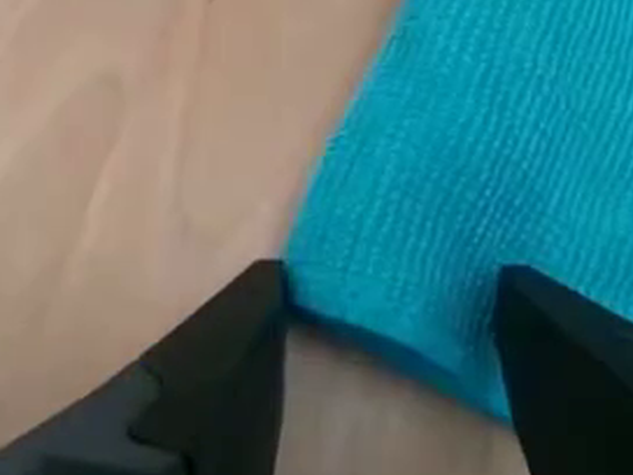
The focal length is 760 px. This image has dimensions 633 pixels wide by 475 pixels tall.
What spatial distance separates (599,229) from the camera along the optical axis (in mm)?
114

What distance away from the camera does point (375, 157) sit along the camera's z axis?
0.114 m

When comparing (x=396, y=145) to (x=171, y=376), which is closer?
(x=171, y=376)

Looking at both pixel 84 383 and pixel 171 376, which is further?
pixel 84 383

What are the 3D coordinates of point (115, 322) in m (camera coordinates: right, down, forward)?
(-0.029, 0.012, 0.108)

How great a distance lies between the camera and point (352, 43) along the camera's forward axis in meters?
0.127

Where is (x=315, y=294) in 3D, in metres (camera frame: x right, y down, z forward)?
(0.000, 0.008, 0.107)

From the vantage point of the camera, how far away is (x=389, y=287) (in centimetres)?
10.8

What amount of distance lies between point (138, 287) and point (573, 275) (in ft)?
0.210

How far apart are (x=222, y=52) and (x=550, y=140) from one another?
55 millimetres

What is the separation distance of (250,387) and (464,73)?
6.4 centimetres

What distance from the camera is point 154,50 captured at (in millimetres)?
121

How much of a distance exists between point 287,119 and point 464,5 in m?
0.035

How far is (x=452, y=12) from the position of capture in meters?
0.122

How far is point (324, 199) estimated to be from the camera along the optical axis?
112 millimetres

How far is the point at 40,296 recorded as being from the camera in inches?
4.22

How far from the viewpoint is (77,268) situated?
109mm

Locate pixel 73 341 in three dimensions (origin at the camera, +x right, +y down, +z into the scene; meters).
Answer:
(-0.034, 0.014, 0.106)

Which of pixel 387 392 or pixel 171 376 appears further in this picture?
pixel 387 392
